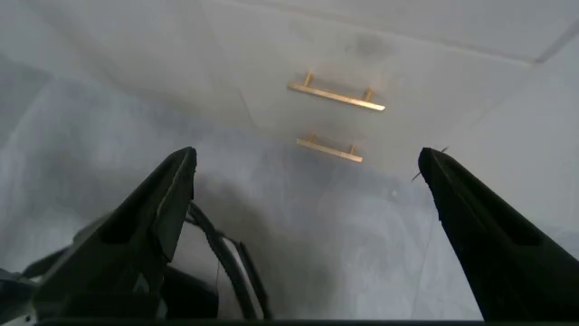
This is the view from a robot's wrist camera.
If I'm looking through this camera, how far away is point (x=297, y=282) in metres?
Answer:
0.76
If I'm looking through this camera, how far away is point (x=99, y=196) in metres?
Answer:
0.87
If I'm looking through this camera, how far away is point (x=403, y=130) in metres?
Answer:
0.51
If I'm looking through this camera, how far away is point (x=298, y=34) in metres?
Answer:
0.38
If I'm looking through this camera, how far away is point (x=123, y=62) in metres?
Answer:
0.61
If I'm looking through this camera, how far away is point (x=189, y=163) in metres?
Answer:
0.12
